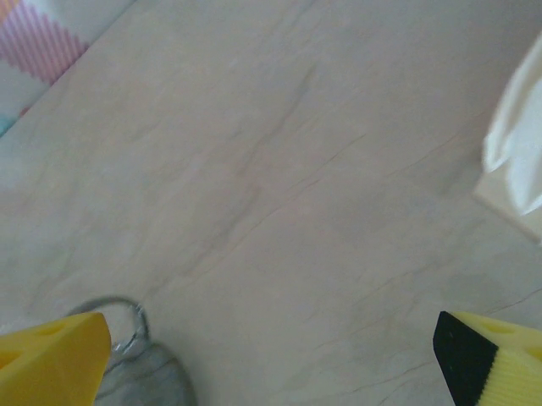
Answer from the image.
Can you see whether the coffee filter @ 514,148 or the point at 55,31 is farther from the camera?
The point at 55,31.

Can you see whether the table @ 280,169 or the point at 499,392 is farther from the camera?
The table @ 280,169.

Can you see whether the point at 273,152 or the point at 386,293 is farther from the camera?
The point at 273,152.

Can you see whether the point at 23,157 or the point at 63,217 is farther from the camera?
The point at 23,157.

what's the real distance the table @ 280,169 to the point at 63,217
263 millimetres.

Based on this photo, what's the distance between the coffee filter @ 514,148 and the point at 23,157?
526 millimetres.

